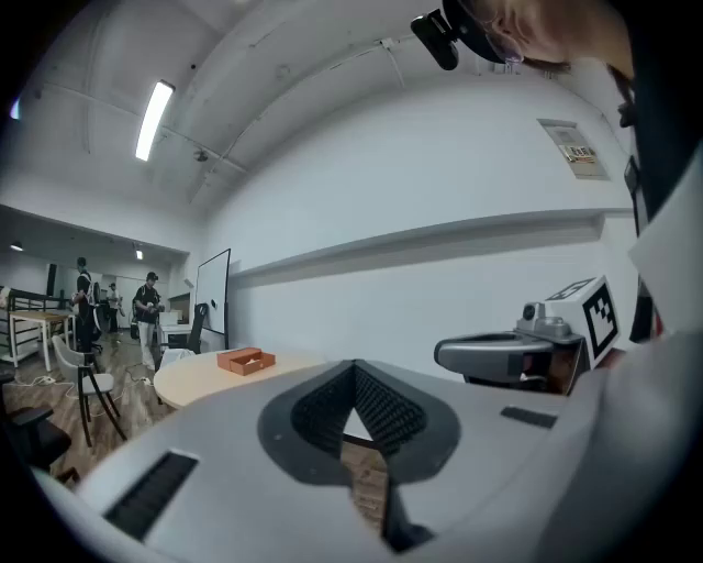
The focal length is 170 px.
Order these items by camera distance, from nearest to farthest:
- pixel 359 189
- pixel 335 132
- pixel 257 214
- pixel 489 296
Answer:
pixel 489 296 < pixel 359 189 < pixel 335 132 < pixel 257 214

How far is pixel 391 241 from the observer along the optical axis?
997 mm

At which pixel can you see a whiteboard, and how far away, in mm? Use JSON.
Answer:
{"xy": [214, 291], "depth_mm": 1563}

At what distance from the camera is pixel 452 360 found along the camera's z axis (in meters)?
0.120

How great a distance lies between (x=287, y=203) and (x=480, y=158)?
148.3 centimetres

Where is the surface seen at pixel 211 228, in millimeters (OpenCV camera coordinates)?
(-2478, -931, 2316)

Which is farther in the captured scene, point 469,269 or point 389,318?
point 389,318

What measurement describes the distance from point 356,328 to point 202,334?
10.323 feet

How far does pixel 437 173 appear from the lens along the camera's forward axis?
31.41 inches

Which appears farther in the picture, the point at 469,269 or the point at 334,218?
the point at 334,218

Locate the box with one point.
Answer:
(244,360)

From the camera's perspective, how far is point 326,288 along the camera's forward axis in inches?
47.62

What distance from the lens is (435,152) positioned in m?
0.810

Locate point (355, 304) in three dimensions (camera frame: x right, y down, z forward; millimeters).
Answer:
(17, 152, 1090)

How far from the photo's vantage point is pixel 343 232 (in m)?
1.026

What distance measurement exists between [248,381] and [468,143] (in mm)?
1785

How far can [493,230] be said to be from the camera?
74.9 centimetres

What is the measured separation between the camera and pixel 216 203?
2.406 m

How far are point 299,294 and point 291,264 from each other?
287mm
